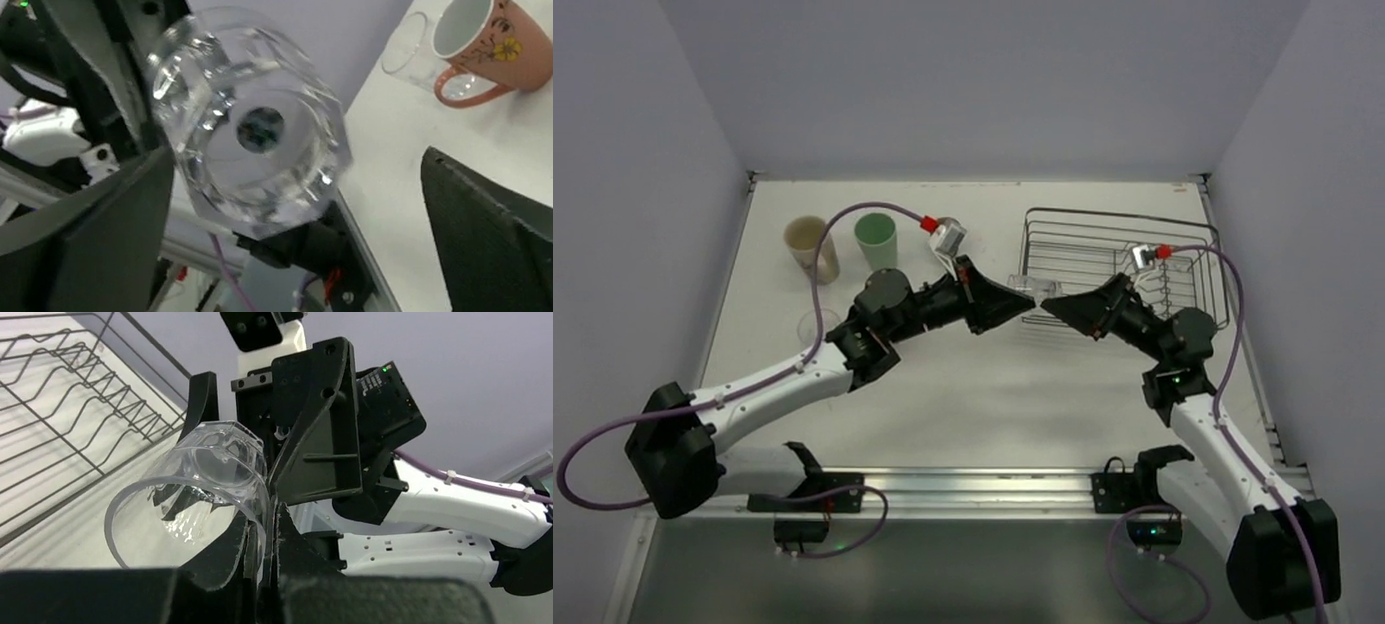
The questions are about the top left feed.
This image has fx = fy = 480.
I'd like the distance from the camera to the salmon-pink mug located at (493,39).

Close to 414 mm.

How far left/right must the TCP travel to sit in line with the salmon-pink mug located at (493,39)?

169 mm right, roughly.

